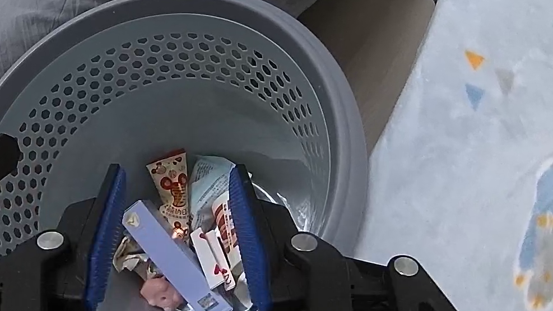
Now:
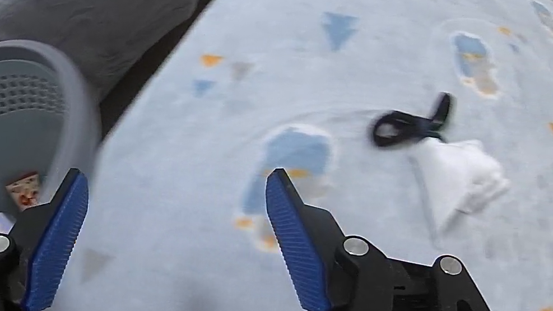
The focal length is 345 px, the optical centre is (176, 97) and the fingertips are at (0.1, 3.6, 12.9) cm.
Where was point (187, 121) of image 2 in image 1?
[469, 143]
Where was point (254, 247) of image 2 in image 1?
[525, 308]
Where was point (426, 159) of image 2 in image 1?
out of view
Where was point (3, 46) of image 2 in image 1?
out of view
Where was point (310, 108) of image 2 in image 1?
out of view
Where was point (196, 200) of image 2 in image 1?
[483, 254]
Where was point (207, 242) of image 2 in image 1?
[487, 306]
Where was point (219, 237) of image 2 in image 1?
[498, 299]
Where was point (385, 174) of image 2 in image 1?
out of view
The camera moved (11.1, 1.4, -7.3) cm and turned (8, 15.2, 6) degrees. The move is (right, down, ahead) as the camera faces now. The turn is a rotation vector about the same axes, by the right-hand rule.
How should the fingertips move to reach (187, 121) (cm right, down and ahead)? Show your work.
Match in image 1: (469, 143)
Lens distortion: too large to triangulate
Estimated depth: about 24.0 cm
Right of the camera = (x - centre x) * depth / focal length = (187 - 176) * 24.0 / 345 = 0.8 cm
Down from the camera = (y - centre y) * depth / focal length = (121 - 97) * 24.0 / 345 = 1.7 cm
Offset = (right, down, depth) - fingertips = (0.8, 1.7, 24.0) - (0.1, 3.6, 12.9) = (0.7, -1.9, 11.1) cm
Between the fingers? no
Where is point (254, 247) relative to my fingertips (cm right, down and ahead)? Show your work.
Match in image 1: (525, 308)
Lens distortion: too large to triangulate
Estimated depth: about 17.5 cm
Right of the camera: about 4.3 cm
Down from the camera: about 8.3 cm
Offset = (right, down, depth) - fingertips = (4.3, 8.3, 17.5) - (0.1, 3.6, 12.9) = (4.2, 4.7, 4.6) cm
Between the fingers? no
